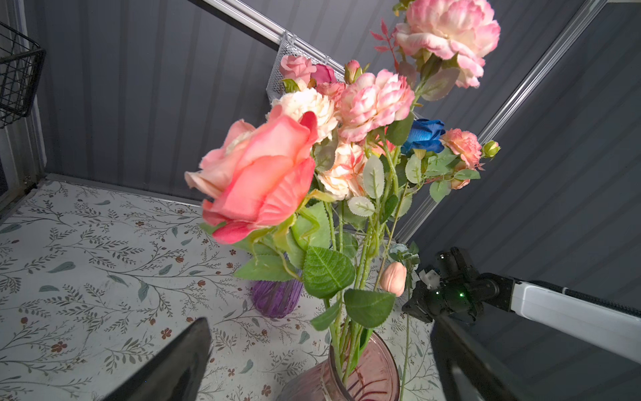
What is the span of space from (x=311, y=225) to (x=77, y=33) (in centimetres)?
59.8

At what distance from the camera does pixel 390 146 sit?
0.704 ft

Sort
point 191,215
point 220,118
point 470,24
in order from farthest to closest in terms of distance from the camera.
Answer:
1. point 191,215
2. point 220,118
3. point 470,24

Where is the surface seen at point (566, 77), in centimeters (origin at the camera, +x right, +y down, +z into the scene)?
(74.1, -35.0, 67.7)

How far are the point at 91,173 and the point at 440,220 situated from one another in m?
1.144

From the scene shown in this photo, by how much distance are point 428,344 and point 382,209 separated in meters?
0.622

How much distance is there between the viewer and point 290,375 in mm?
430

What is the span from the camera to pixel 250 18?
1.514ft

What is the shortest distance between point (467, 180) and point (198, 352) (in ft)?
1.583

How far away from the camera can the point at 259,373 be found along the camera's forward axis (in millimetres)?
410

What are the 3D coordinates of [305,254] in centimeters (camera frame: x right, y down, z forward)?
(-1.1, 3.6, 16.2)

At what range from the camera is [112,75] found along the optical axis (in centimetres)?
46.2

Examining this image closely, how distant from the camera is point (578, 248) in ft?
1.933

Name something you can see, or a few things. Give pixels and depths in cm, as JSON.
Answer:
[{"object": "purple vase", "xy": [275, 298], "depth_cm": 46.1}]

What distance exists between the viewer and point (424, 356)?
0.611 m

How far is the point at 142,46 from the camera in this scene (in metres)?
0.448

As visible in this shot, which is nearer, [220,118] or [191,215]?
[220,118]

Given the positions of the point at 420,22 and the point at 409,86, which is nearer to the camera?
the point at 420,22
